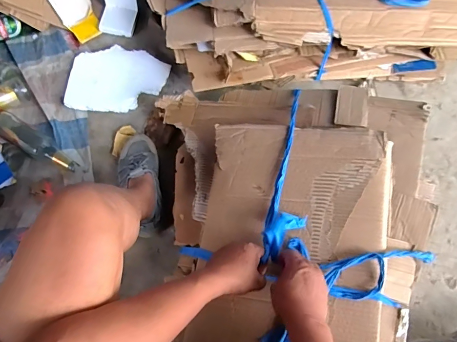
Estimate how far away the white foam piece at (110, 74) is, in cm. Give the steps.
Endpoints: (68, 79), (167, 79)
True size ≈ 28.3 cm
Apparent size = 167 − 68 = 99 px
Focal length ≈ 350 px
Depth = focal length × true size / apparent size = 350 × 28.3 / 99 = 100.1 cm
